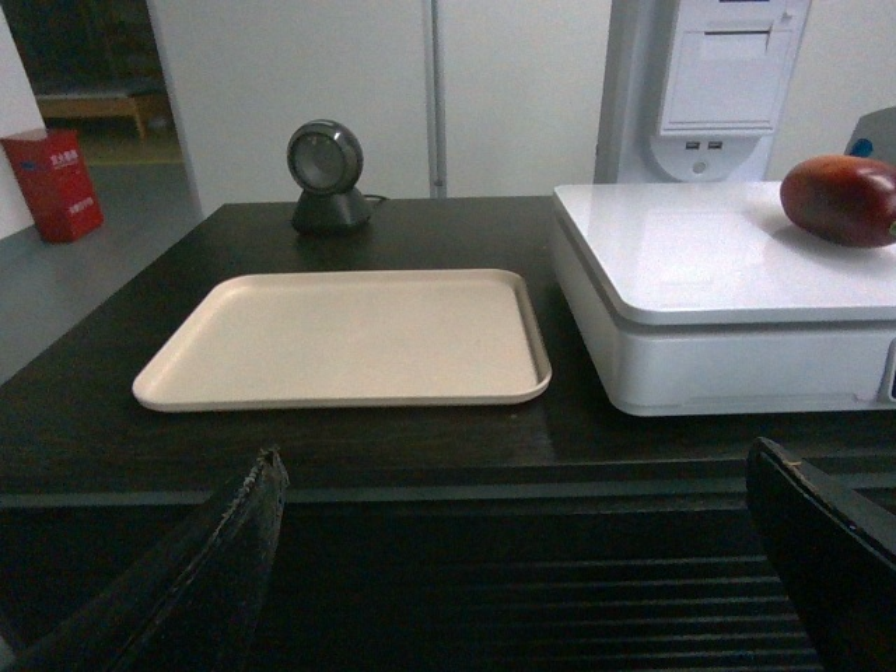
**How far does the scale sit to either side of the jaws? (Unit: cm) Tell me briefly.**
Roughly 12.0 centimetres to the right.

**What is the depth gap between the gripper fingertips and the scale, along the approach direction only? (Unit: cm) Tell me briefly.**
About 21.6 centimetres.

